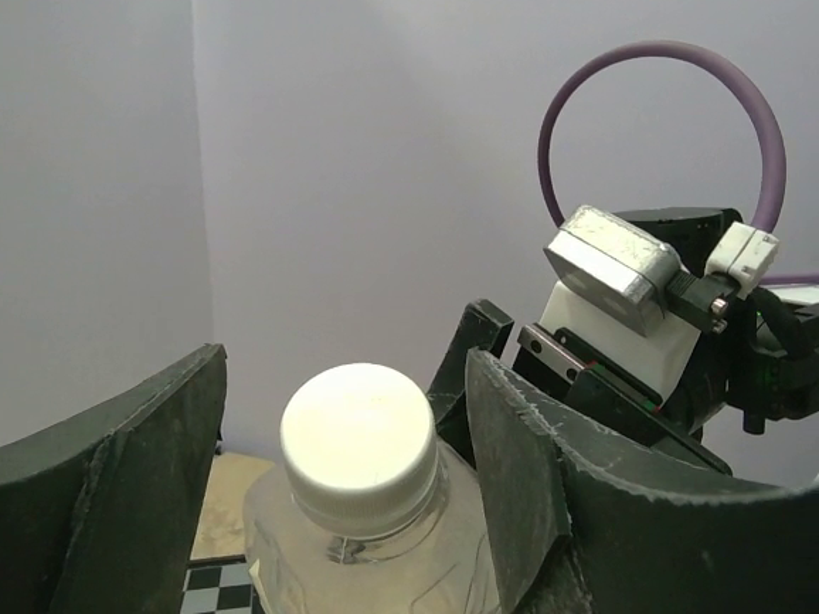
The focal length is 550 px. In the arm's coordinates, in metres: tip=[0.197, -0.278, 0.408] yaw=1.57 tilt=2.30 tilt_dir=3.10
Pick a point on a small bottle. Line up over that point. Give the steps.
Small bottle: pixel (367, 525)
Going straight down, the gripper lands at: (344, 384)
Error right in the image ≈ 0.005 m
Error up in the image ≈ -0.023 m
Image right, in the arm's axes = (cos(yaw), sin(yaw)) = (cos(1.57), sin(1.57)) = (0.001, 1.000)
Image up, in the arm's axes = (-sin(yaw), cos(yaw)) = (-1.000, 0.001)
Move = error right × image right + error up × image up = 0.005 × (0.001, 1.000) + (-0.023) × (-1.000, 0.001) = (0.023, 0.005) m
New position = tip + move = (0.197, -0.278) + (0.023, 0.005) = (0.220, -0.273) m
Length of the move = √(0.023² + 0.005²) = 0.024 m
Lined up before moving (within 0.02 m)? 0.024 ≥ 0.02, so no
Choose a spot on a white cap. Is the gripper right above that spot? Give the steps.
White cap: pixel (357, 426)
Going straight down, the gripper lands at: (344, 384)
Error right in the image ≈ 0.003 m
Error up in the image ≈ -0.011 m
Image right, in the arm's axes = (cos(yaw), sin(yaw)) = (cos(1.57), sin(1.57)) = (0.001, 1.000)
Image up, in the arm's axes = (-sin(yaw), cos(yaw)) = (-1.000, 0.001)
Move = error right × image right + error up × image up = 0.003 × (0.001, 1.000) + (-0.011) × (-1.000, 0.001) = (0.011, 0.003) m
New position = tip + move = (0.197, -0.278) + (0.011, 0.003) = (0.208, -0.275) m
Length of the move = √(0.011² + 0.003²) = 0.011 m
Lined up (within 0.02 m)? 0.011 < 0.02, so yes
